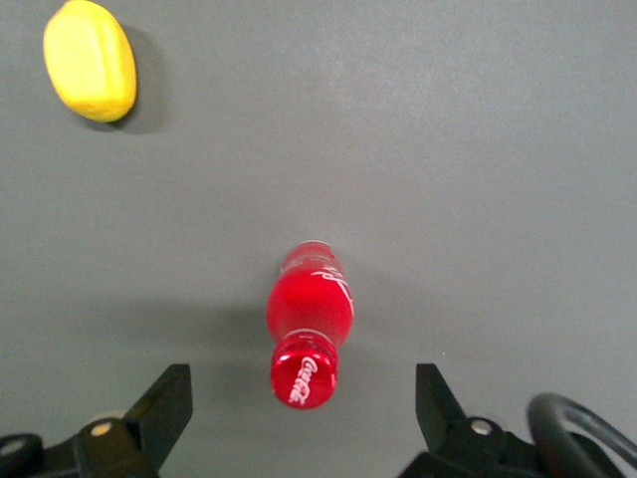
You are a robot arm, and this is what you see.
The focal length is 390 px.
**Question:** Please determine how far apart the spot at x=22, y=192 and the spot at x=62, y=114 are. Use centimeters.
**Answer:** 7.4 cm.

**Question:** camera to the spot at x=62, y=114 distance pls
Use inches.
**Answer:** 12.0 in.

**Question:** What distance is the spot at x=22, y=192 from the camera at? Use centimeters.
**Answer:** 31.3 cm.

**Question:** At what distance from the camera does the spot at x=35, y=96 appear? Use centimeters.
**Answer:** 30.2 cm.

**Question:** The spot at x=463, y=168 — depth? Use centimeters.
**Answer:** 32.1 cm.

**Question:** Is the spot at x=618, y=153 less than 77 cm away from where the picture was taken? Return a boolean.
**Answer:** True

